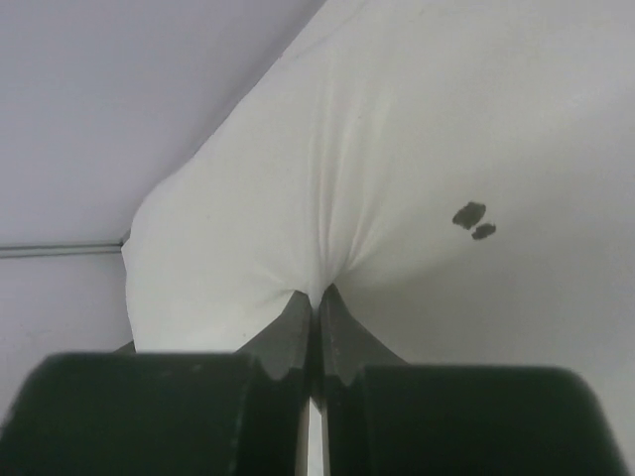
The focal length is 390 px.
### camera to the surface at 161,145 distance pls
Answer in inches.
Estimated at 30.6 inches.

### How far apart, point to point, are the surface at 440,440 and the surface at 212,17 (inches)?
26.3 inches

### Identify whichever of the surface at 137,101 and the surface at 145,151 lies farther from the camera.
The surface at 145,151, it's more distant.

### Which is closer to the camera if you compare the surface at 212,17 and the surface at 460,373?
That's the surface at 460,373.

